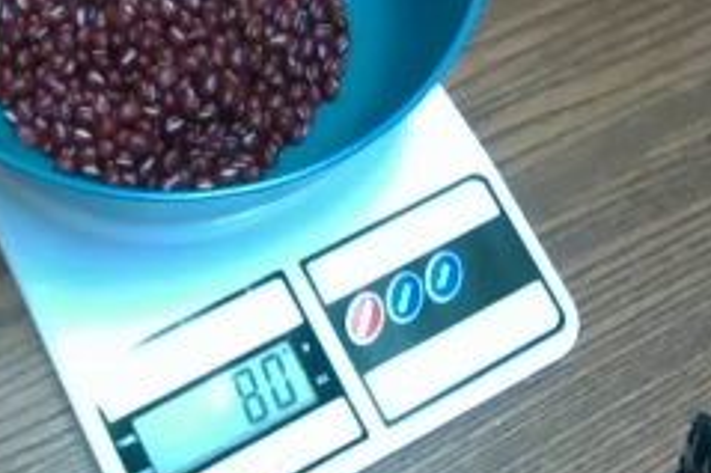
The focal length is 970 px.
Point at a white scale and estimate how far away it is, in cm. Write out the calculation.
Location: (281, 331)
Edge pixels: (54, 363), (492, 162)
Size in the image = sqrt((492 - 54)^2 + (363 - 162)^2) = 482 px
Physical size ≈ 15.1 cm
Distance = focal length * physical size / size in the image = 970 * 15.1 / 482 = 30.4 cm
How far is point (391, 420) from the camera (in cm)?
28.6
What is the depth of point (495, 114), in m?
0.34
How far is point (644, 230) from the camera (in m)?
0.33
